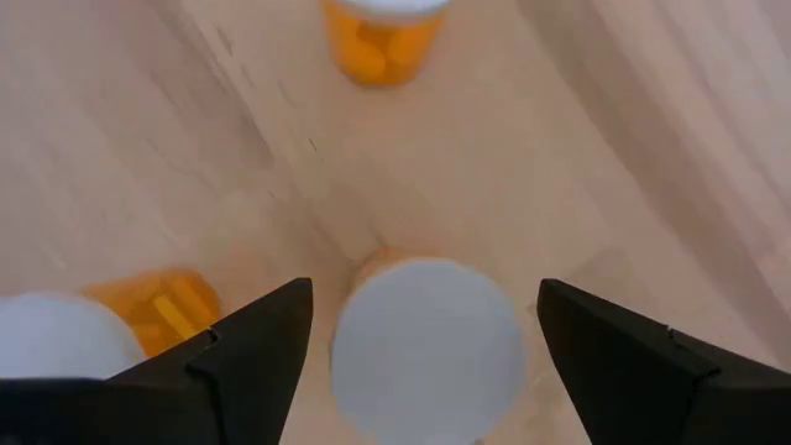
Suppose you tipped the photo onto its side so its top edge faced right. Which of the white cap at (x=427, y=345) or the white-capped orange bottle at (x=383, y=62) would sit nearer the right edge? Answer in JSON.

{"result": "the white-capped orange bottle"}

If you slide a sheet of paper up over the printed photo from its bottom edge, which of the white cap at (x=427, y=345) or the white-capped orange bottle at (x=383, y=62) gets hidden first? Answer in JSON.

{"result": "the white cap"}

